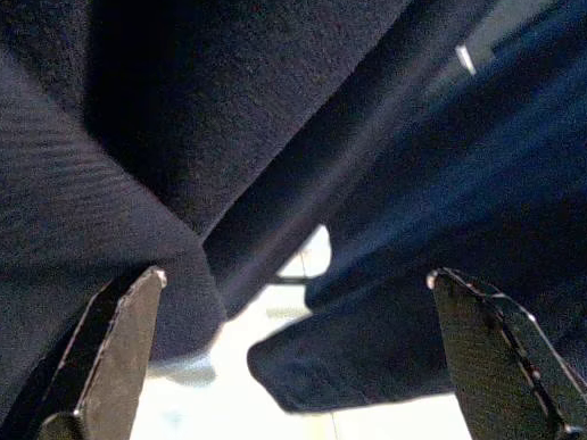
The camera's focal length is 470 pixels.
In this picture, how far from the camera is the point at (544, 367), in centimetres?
7.6 centimetres
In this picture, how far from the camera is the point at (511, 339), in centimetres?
8.2 centimetres
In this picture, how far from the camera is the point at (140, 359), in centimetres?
9.0 centimetres
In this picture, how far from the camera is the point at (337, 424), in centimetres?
86.2 centimetres
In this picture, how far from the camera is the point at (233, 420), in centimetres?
78.5 centimetres
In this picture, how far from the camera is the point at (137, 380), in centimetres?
8.9 centimetres
